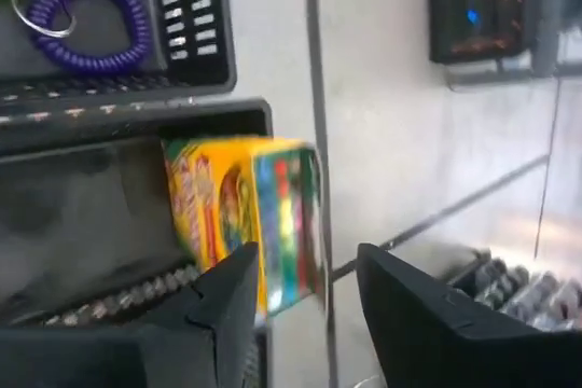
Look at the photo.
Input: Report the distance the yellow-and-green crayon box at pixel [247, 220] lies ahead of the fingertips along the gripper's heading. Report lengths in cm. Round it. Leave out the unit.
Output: 4
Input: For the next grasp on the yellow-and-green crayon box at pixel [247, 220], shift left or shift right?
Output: left
